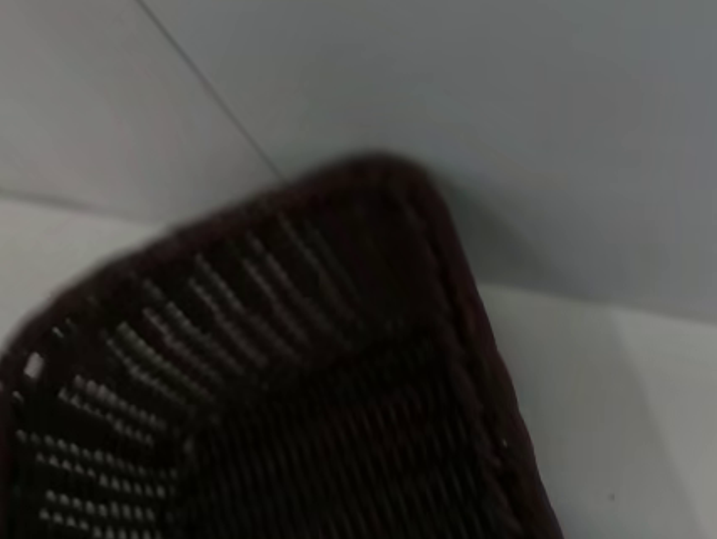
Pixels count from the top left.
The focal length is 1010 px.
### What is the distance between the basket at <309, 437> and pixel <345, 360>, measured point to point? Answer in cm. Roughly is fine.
4 cm.

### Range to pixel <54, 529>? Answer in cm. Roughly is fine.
41 cm.

